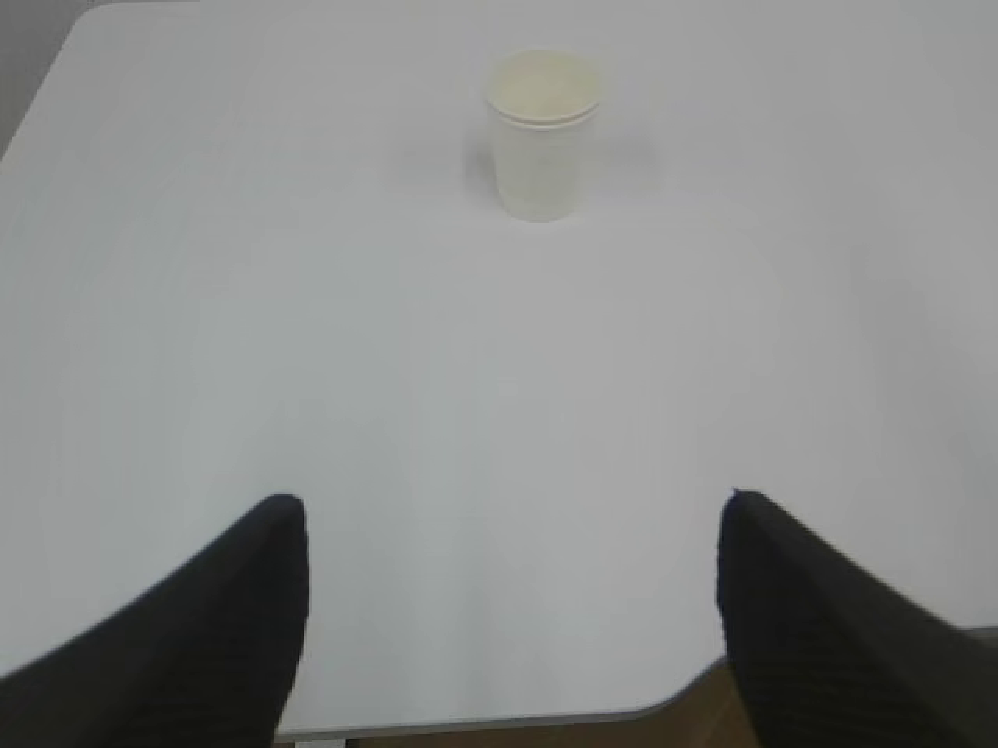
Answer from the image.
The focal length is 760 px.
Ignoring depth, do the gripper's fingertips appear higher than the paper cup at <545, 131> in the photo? No.
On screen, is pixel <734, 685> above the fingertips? No.
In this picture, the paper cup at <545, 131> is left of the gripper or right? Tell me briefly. Pretty sure it's right.
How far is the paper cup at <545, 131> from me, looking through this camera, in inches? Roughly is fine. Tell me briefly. It's 17 in away.
